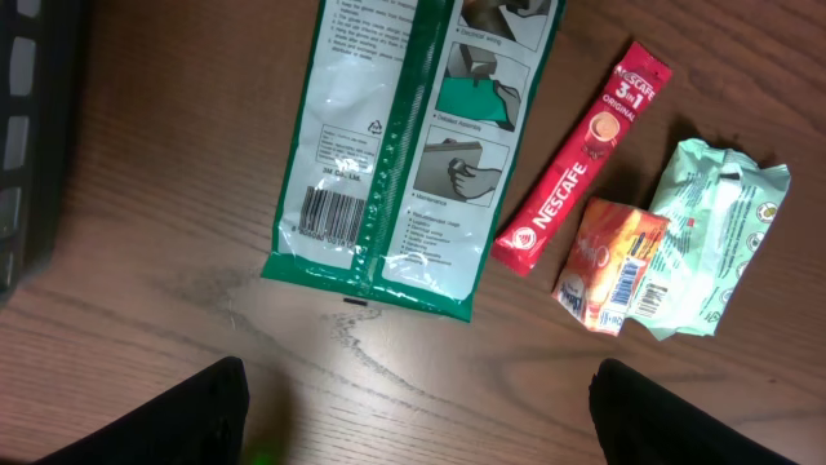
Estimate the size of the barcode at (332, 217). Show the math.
Real span ≈ 3.5 cm
Edges: (302, 209), (358, 224)
Apparent span = √((358 − 302)² + (224 − 209)²) = 58 px
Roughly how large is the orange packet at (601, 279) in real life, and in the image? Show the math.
Real span ≈ 7.1 cm
Edges: (584, 324), (630, 207)
Apparent span = √((630 − 584)² + (324 − 207)²) = 126 px
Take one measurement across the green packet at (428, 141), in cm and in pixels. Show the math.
Real span ≈ 13.0 cm
Edges: (299, 114), (513, 160)
Apparent span = √((513 − 299)² + (160 − 114)²) = 219 px
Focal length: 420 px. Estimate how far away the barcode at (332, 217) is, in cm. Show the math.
Depth = focal length × real span ÷ apparent span = 420 × 3.5 ÷ 58 = 25.3 cm
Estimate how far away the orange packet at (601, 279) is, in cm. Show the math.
Depth = focal length × real span ÷ apparent span = 420 × 7.1 ÷ 126 = 23.7 cm
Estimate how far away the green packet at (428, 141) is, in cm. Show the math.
Depth = focal length × real span ÷ apparent span = 420 × 13.0 ÷ 219 = 24.9 cm
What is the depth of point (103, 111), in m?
0.25
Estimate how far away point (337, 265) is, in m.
0.26
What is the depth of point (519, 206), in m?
0.27
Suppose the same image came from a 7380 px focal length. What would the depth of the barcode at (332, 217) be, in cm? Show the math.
Depth = focal length × real span ÷ apparent span = 7380 × 3.5 ÷ 58 = 445.3 cm
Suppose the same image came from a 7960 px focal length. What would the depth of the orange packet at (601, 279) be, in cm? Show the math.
Depth = focal length × real span ÷ apparent span = 7960 × 7.1 ÷ 126 = 448.5 cm
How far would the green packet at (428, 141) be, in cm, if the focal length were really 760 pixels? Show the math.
Depth = focal length × real span ÷ apparent span = 760 × 13.0 ÷ 219 = 45.1 cm
